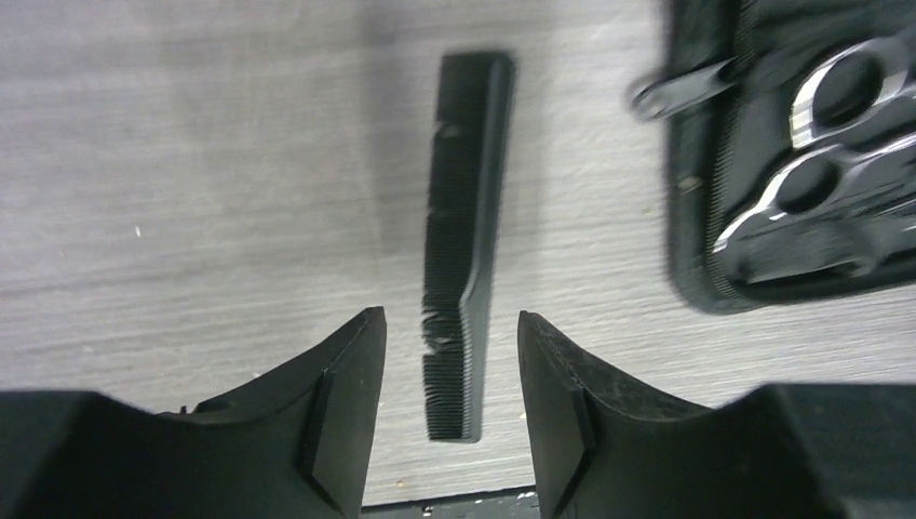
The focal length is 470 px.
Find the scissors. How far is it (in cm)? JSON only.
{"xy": [768, 216], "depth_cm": 15.5}
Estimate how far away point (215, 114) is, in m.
0.127
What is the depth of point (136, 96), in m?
0.122
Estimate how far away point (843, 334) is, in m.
0.206
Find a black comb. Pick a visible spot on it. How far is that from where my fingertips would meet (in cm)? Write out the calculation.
Where the fingertips would meet: at (447, 318), depth ~ 14.9 cm
Black comb: at (475, 72), depth ~ 12.7 cm
Forward = object depth - fingertip depth = 12.7 - 14.9 = -2.2 cm
Right of the fingertips ~ 0.8 cm
Down from the fingertips ~ -6.9 cm
Total distance = sqrt(forward**2 + right**2 + down**2) = sqrt((-2.2)**2 + 0.8**2 + (-6.9)**2) = 7.3 cm
